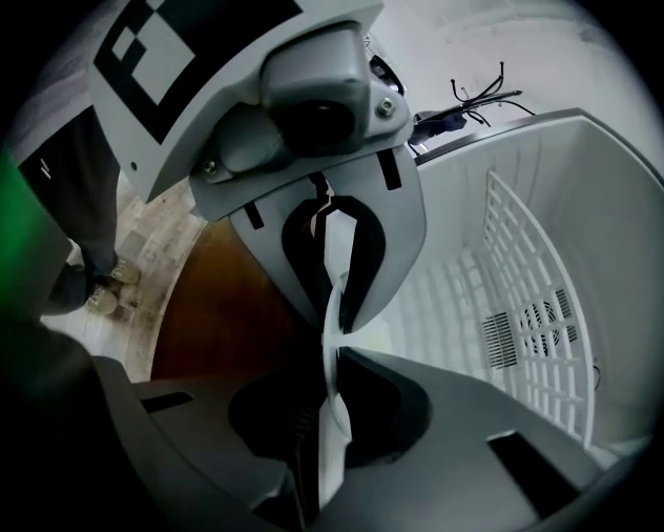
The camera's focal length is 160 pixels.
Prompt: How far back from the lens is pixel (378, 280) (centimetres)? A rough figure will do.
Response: 10 centimetres.

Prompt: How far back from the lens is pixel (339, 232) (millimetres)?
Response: 220 millimetres.

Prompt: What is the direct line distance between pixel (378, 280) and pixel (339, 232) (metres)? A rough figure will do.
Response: 0.13 metres.

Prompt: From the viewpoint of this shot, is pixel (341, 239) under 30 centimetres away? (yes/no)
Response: Yes.

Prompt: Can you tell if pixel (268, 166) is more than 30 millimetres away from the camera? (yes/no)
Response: Yes.

